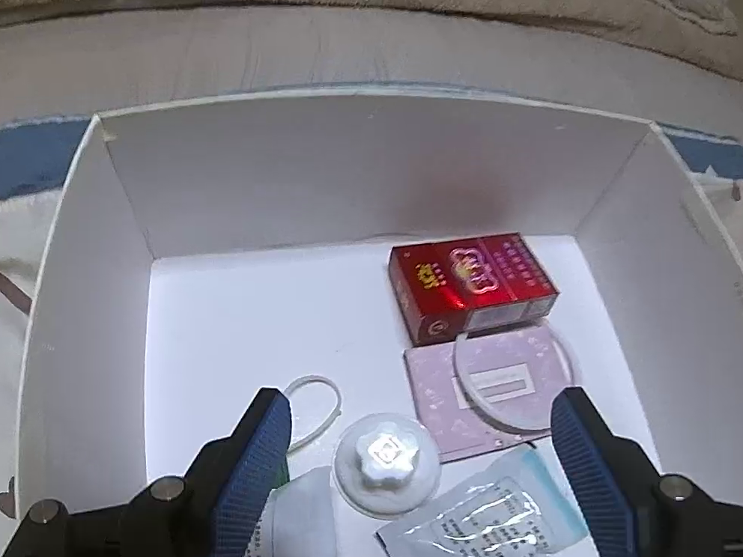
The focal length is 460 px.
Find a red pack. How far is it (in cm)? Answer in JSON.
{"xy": [469, 283], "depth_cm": 25.8}
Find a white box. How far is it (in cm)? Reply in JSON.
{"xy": [216, 260], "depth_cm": 26.1}
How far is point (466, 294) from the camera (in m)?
0.252
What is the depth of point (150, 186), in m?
0.200
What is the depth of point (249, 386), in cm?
22.8
